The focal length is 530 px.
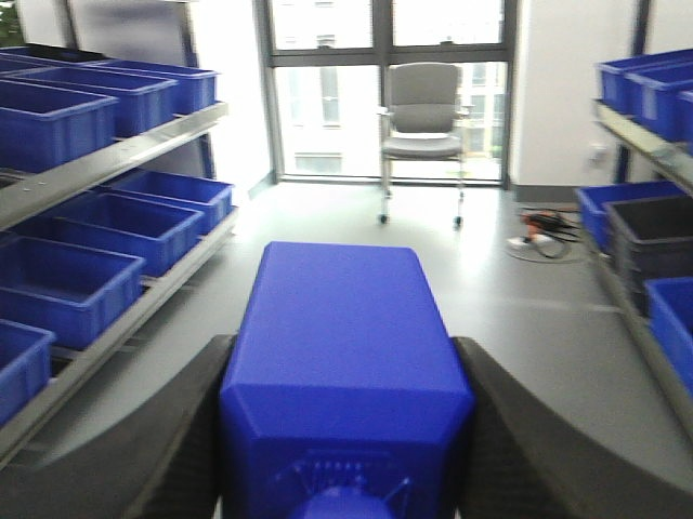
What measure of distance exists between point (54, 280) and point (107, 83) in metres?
0.754

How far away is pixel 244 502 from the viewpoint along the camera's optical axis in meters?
0.090

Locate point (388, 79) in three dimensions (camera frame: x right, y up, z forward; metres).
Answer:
(0.285, 1.116, 3.669)

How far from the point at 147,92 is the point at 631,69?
66.84 inches

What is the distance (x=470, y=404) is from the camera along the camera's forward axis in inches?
3.80

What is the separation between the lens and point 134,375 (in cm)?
187.0

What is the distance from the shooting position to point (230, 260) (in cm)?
274.7

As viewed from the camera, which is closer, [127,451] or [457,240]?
[127,451]

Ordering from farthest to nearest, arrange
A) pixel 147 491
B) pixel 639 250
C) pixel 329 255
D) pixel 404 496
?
pixel 639 250, pixel 329 255, pixel 404 496, pixel 147 491

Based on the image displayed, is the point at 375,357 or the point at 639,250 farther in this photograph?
the point at 639,250

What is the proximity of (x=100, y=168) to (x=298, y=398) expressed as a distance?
5.814ft

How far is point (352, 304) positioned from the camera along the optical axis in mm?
130

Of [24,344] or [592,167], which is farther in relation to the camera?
[592,167]

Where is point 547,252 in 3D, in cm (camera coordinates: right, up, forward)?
(99.6, -5.0, 267.0)

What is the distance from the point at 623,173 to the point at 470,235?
2.646ft

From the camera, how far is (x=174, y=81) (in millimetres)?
2073

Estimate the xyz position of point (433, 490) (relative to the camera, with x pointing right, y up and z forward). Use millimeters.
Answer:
(15, -42, 92)

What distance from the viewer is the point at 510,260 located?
8.682 feet

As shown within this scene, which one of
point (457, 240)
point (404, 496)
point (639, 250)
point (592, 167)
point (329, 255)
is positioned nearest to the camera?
point (404, 496)

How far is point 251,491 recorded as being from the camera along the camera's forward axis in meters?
0.089

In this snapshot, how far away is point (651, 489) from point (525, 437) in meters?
0.016

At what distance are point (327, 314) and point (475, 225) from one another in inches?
120.01

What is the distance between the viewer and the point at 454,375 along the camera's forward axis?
0.335 ft
